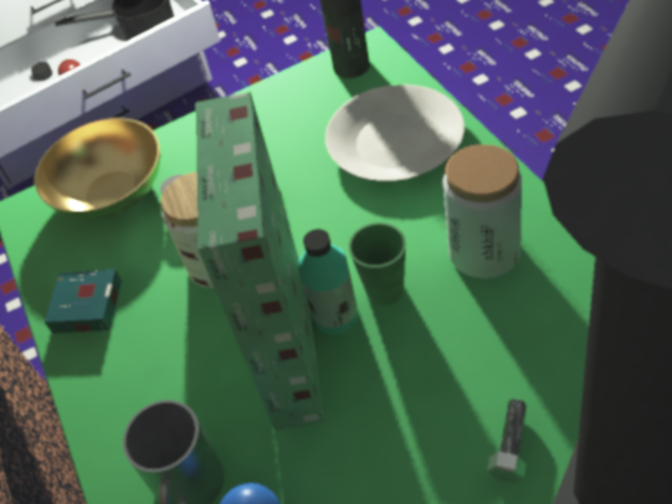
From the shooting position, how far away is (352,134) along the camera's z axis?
1224 millimetres

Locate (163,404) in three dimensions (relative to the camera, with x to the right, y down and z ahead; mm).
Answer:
(-178, 158, 873)

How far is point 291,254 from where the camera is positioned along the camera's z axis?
0.935 m

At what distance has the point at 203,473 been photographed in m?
0.868

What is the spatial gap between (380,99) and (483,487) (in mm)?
598

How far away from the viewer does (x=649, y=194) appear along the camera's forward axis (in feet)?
1.102

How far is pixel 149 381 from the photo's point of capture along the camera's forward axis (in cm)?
101.7

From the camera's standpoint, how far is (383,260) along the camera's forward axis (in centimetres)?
104.5

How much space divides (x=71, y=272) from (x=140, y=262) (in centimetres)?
9.2

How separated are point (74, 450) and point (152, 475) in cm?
18.9

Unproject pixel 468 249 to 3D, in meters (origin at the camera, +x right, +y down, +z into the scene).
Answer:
(0.153, -0.004, 1.000)

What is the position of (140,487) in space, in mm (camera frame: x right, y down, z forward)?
(-215, 259, 932)

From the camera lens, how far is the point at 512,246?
1005mm

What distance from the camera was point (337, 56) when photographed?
4.223ft

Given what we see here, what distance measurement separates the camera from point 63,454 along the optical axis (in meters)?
1.452
